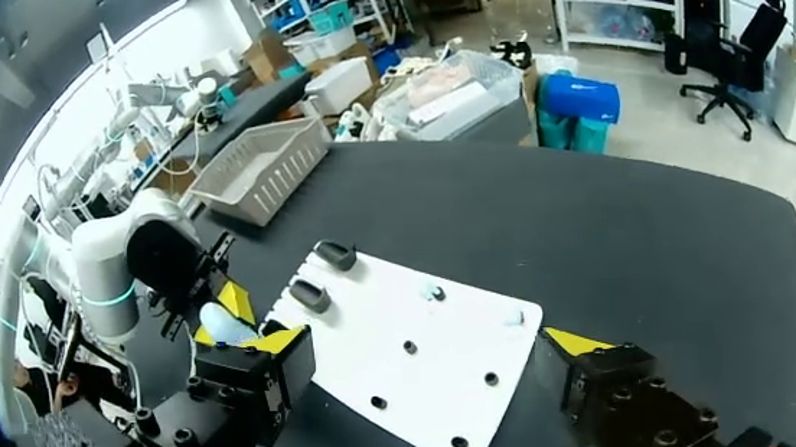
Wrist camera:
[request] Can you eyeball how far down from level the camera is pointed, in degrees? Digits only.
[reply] 43
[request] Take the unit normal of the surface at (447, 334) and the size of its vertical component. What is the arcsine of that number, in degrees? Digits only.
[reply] 89
